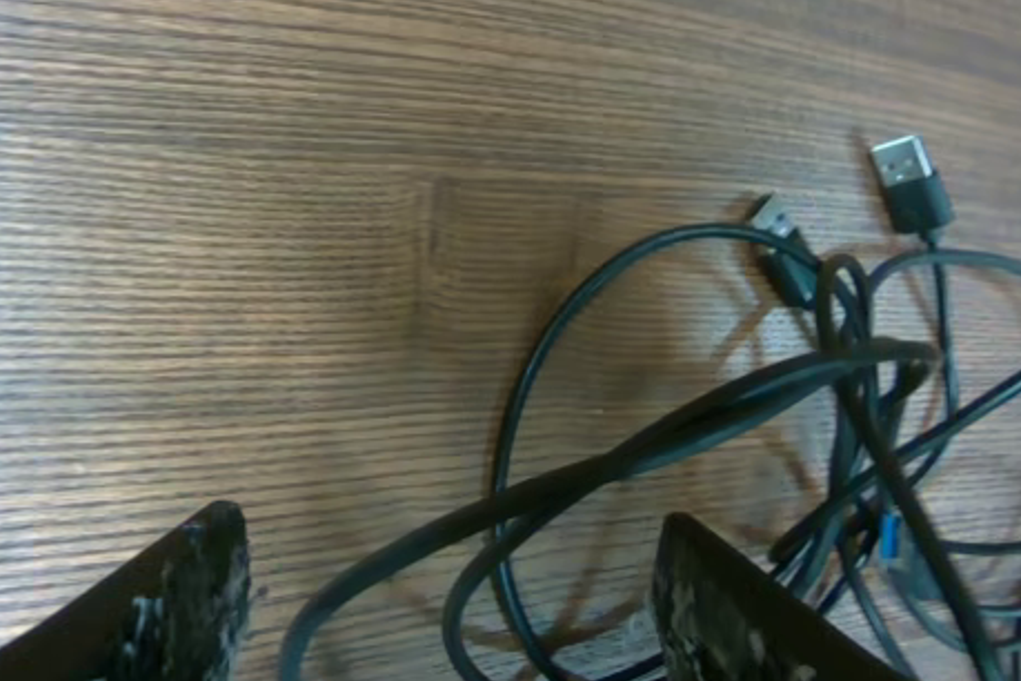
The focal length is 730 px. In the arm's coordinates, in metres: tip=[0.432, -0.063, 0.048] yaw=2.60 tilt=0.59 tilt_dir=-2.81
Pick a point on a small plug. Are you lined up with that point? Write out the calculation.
Small plug: pixel (913, 188)
Where the gripper would land: (342, 444)
Offset right in the image ≈ 0.169 m
Offset up in the image ≈ 0.063 m
Image right, in the arm's axes = (cos(yaw), sin(yaw)) = (cos(2.60), sin(2.60)) = (-0.857, 0.516)
Image up, in the arm's axes = (-sin(yaw), cos(yaw)) = (-0.516, -0.857)
Move = offset right × image right + offset up × image up = 0.169 × (-0.857, 0.516) + 0.063 × (-0.516, -0.857) = (-0.177, 0.033) m
Goal = tip + move = (0.432, -0.063) + (-0.177, 0.033) = (0.255, -0.030) m
Length of the move = √((-0.177)² + 0.033²) = 0.180 m
Lined up (within 0.02 m)? 0.180 ≥ 0.02, so no
